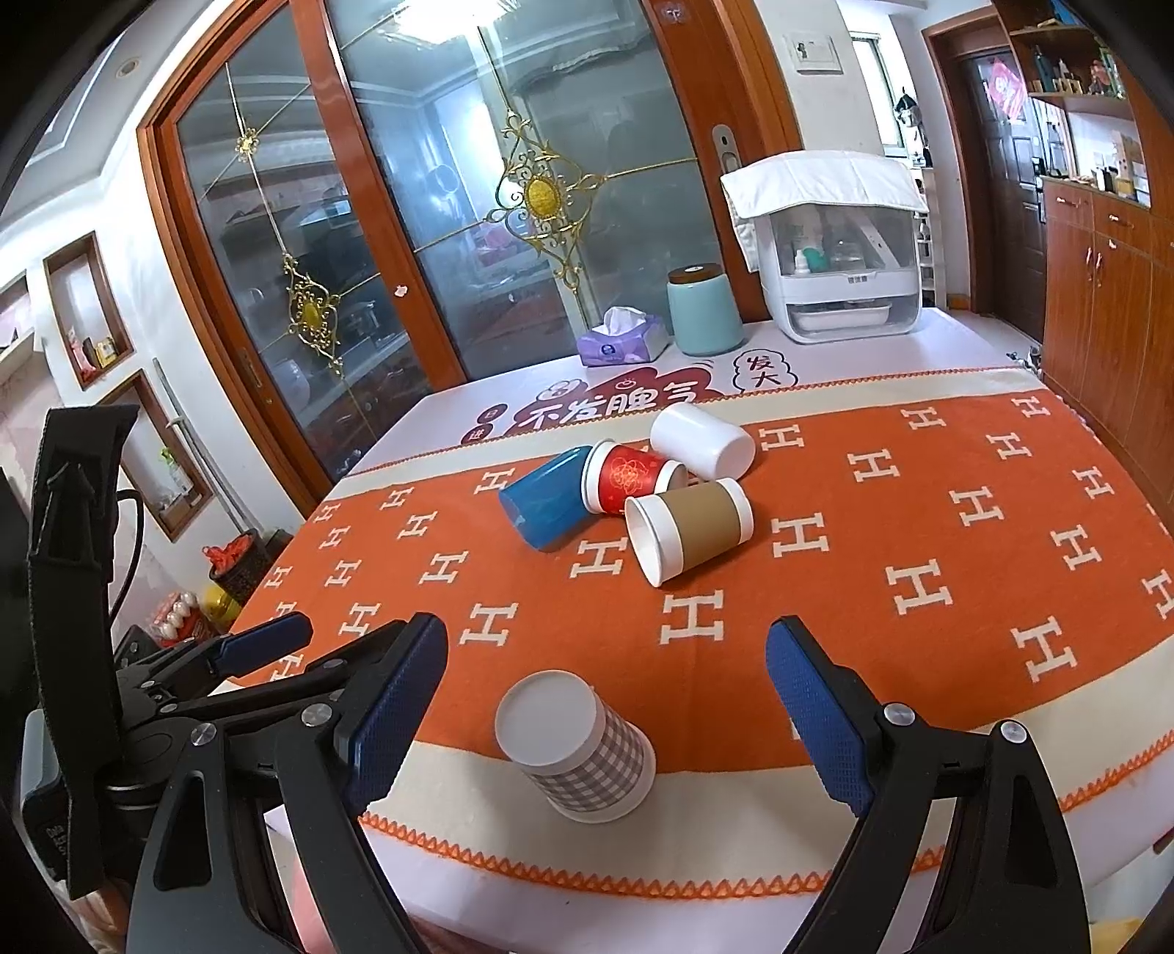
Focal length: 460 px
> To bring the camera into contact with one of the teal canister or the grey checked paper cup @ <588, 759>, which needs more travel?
the teal canister
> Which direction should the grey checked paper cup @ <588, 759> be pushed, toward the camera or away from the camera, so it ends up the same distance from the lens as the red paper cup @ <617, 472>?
away from the camera
